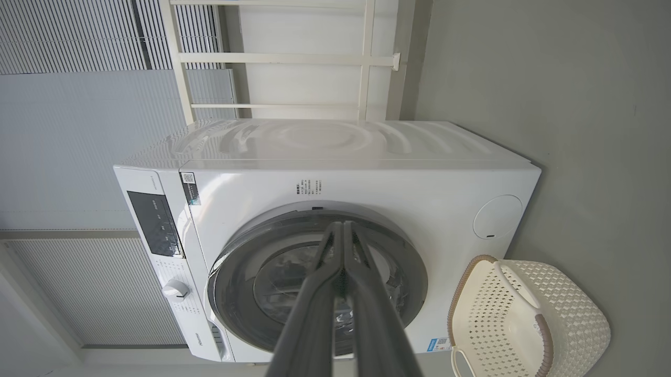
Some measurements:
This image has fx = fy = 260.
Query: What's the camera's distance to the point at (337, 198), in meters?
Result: 0.439 m
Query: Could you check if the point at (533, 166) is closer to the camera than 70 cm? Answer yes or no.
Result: yes
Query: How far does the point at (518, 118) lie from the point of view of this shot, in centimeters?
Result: 50.3 cm
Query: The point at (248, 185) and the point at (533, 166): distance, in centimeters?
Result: 49.3 cm
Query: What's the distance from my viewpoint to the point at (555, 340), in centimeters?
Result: 31.5 cm
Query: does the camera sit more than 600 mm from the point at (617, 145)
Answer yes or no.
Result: no
